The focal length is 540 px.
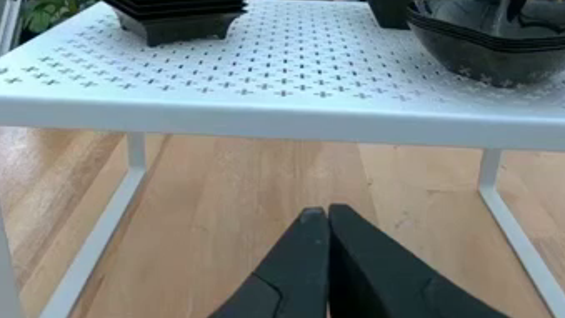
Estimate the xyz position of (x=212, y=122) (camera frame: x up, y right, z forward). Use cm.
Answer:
(1.6, -3.0, 22.7)

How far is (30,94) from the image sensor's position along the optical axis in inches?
8.58

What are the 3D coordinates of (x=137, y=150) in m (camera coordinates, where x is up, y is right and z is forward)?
(0.008, -0.129, 0.473)

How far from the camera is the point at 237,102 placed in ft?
0.745

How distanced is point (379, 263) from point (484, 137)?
162mm

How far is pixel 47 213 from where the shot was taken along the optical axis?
41.1 cm

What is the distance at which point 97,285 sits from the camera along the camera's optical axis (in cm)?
34.5

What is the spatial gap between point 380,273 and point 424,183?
1.371ft

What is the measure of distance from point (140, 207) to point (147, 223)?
2.3 centimetres

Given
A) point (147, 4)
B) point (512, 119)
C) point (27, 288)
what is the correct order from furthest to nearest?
1. point (27, 288)
2. point (147, 4)
3. point (512, 119)

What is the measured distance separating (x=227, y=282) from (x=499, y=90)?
205 millimetres

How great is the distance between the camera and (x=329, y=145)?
53.2 centimetres

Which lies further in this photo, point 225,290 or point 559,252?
point 559,252

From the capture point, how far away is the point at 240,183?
462 mm

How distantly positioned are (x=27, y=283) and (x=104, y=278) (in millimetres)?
48

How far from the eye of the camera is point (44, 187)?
44.3 centimetres

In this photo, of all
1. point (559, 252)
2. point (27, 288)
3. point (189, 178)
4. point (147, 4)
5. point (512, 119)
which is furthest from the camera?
point (189, 178)

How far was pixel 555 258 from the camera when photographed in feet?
1.298

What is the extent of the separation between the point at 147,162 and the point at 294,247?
1.388 ft

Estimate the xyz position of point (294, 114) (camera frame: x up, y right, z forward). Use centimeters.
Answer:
(1.9, 0.5, 22.4)

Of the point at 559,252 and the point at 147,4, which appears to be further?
the point at 559,252

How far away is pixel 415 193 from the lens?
0.463m

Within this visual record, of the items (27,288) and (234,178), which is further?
(234,178)
